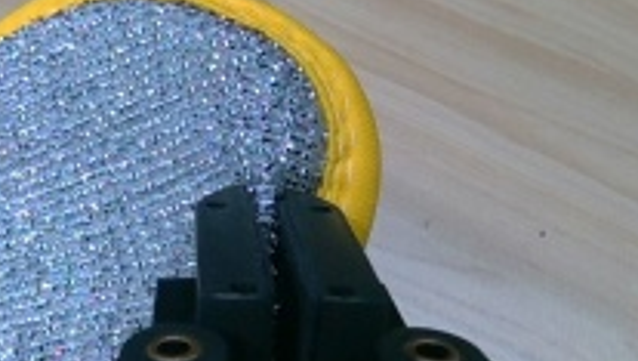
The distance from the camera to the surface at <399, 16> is 31 centimetres.
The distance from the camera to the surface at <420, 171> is 27 centimetres.
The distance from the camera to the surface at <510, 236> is 26 centimetres.
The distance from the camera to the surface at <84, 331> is 12 centimetres.
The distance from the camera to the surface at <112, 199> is 13 centimetres.
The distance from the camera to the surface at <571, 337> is 24 centimetres.
